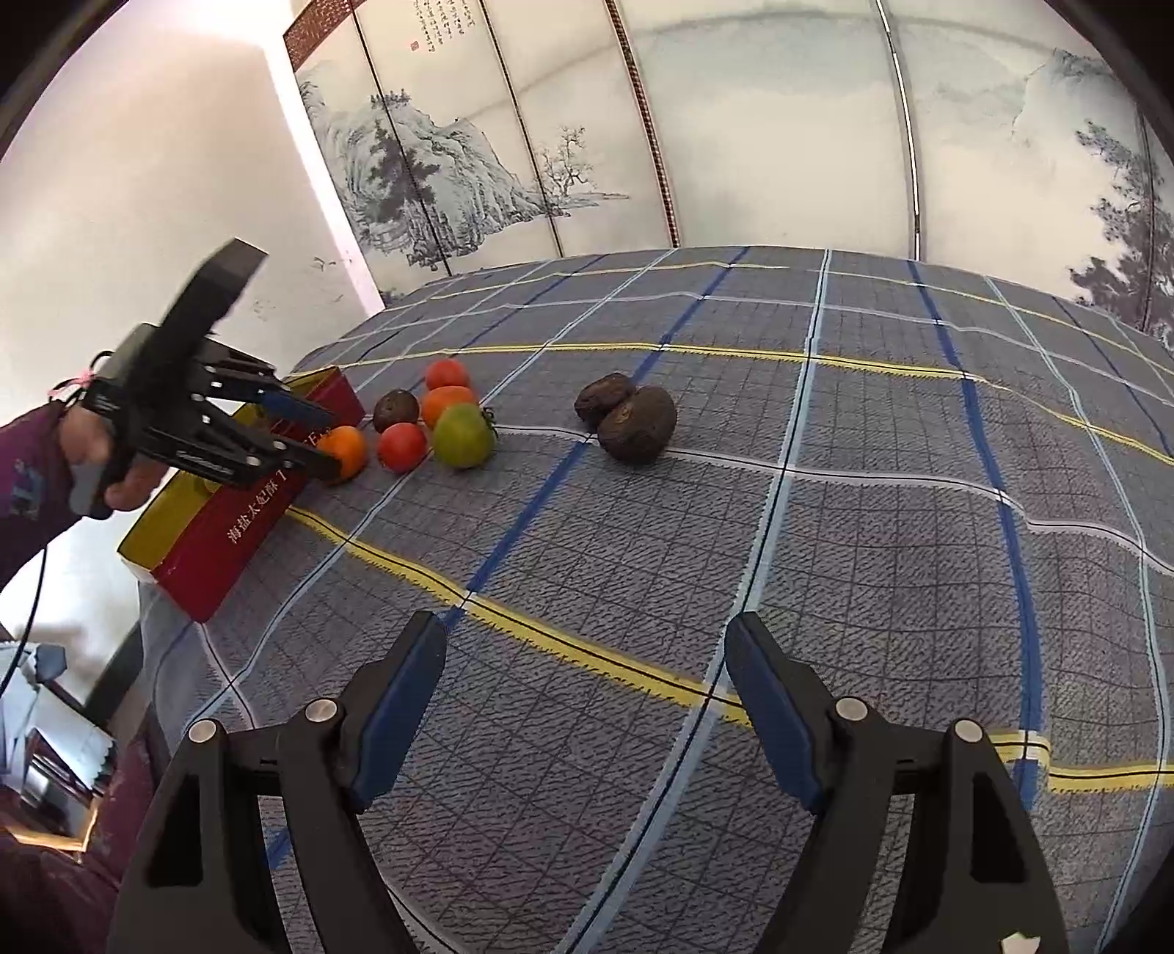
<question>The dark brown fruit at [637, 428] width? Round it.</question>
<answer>4 centimetres</answer>
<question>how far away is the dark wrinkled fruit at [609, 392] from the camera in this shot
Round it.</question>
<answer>23 centimetres</answer>
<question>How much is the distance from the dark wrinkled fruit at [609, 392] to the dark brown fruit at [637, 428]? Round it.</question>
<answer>4 centimetres</answer>
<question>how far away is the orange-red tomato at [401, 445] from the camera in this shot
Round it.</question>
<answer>25 centimetres</answer>
